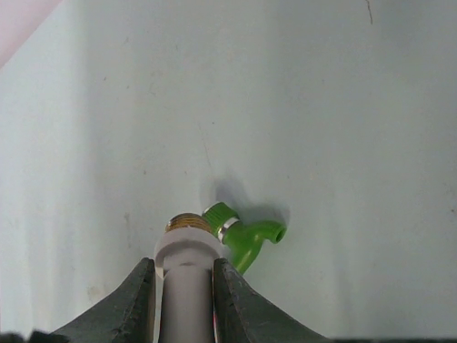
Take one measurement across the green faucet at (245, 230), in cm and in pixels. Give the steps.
Real size ≈ 6.3 cm
Edges: (220, 202), (260, 247)
Apparent size = √((260 − 220)² + (247 − 202)²) = 60 px
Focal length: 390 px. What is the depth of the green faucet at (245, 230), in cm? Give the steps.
Distance = focal length × real size ÷ apparent size = 390 × 6.3 ÷ 60 = 41.0 cm
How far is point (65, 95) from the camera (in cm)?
69.6
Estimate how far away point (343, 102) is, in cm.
34.3
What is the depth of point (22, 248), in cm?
80.5
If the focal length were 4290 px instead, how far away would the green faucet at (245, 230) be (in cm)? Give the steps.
Distance = focal length × real size ÷ apparent size = 4290 × 6.3 ÷ 60 = 450.4 cm
